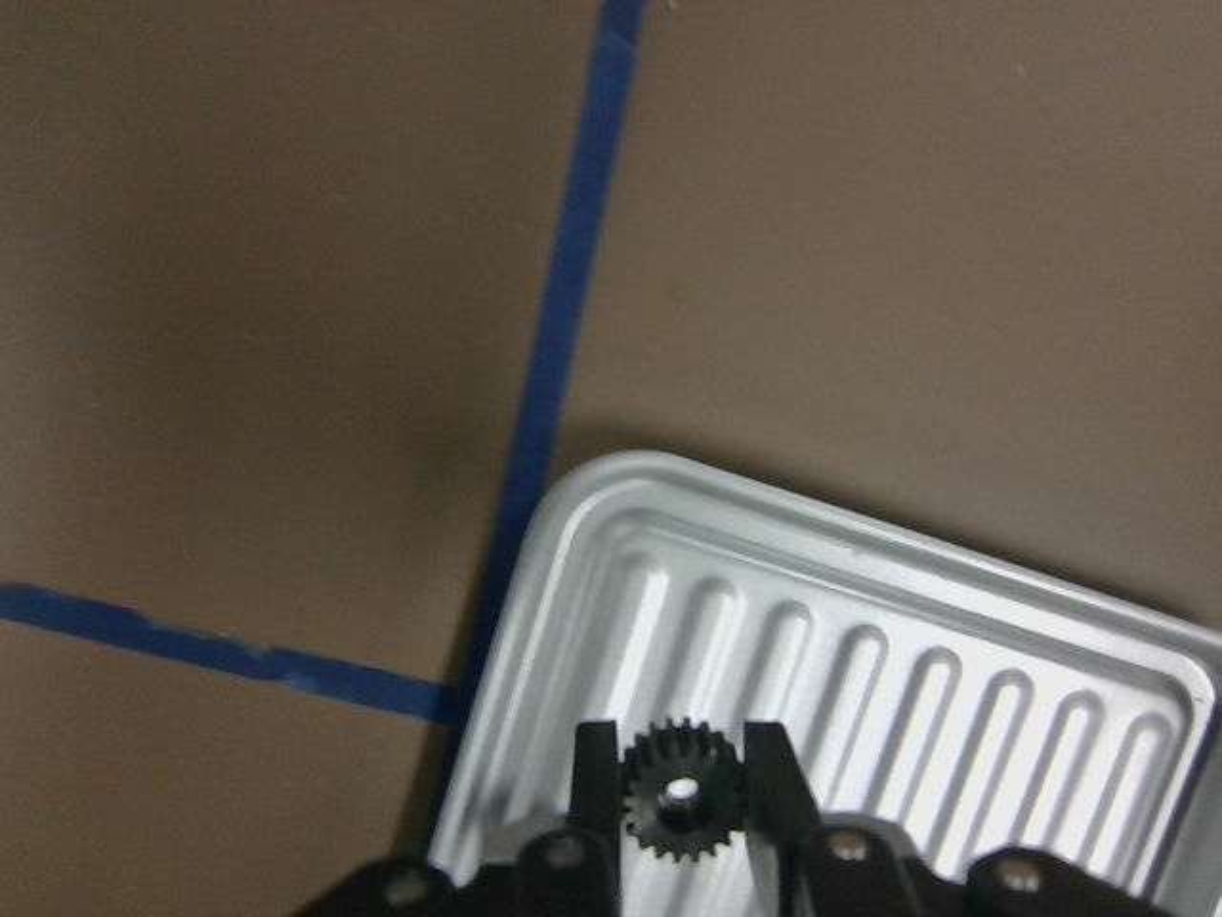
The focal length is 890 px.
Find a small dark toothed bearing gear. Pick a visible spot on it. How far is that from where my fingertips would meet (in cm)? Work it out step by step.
Where the fingertips would meet: at (680, 778), depth ≈ 16.0 cm
Small dark toothed bearing gear: at (684, 807), depth ≈ 13.8 cm
Ahead = object depth − fingertip depth = 13.8 − 16.0 = -2.2 cm
Right of the fingertips ≈ -0.1 cm
Down from the fingertips ≈ -0.3 cm
Total distance = √(ahead² + right² + down²) = √((-2.2)² + (-0.1)² + (-0.3)²) = 2.2 cm
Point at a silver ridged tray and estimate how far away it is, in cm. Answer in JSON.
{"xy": [978, 702], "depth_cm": 22.6}
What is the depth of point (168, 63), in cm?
20.0
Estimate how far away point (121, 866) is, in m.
0.221
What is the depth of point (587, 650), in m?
0.220
